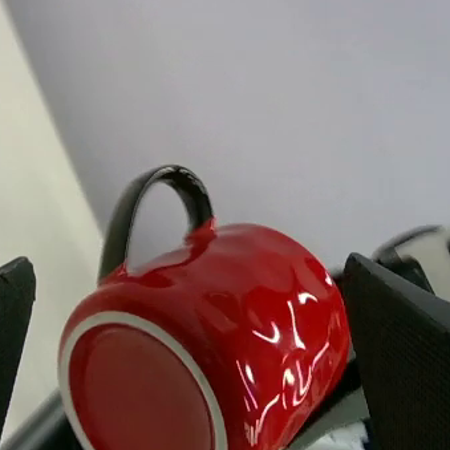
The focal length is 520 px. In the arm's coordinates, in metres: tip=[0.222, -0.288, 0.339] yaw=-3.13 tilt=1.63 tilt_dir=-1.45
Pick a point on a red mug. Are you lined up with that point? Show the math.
Red mug: pixel (201, 355)
Spot straight below the gripper: left of the picture
Offset right in the picture ≈ 0.023 m
Offset up in the picture ≈ -0.015 m
Picture right, in the arm's axes = (cos(yaw), sin(yaw)) = (cos(-3.13), sin(-3.13)) = (-1.000, -0.012)
Picture up, in the arm's axes = (-sin(yaw), cos(yaw)) = (0.012, -1.000)
Move = offset right × picture right + offset up × picture up = 0.023 × (-1.000, -0.012) + (-0.015) × (0.012, -1.000) = (-0.023, 0.015) m
New position = tip + move = (0.222, -0.288) + (-0.023, 0.015) = (0.199, -0.273) m
Distance to move = √((-0.023)² + 0.015²) = 0.027 m
Lined up (within 0.02 m)? 0.027 ≥ 0.02, so no
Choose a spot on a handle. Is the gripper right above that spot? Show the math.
Handle: pixel (177, 178)
Spot straight below the gripper: left of the picture
Offset right in the picture ≈ 0.025 m
Offset up in the picture ≈ 0.074 m
Picture right, in the arm's axes = (cos(yaw), sin(yaw)) = (cos(-3.13), sin(-3.13)) = (-1.000, -0.012)
Picture up, in the arm's axes = (-sin(yaw), cos(yaw)) = (0.012, -1.000)
Move = offset right × picture right + offset up × picture up = 0.025 × (-1.000, -0.012) + 0.074 × (0.012, -1.000) = (-0.024, -0.074) m
New position = tip + move = (0.222, -0.288) + (-0.024, -0.074) = (0.198, -0.362) m
Distance to move = √((-0.024)² + (-0.074)²) = 0.078 m
Lined up (within 0.02 m)? 0.078 ≥ 0.02, so no
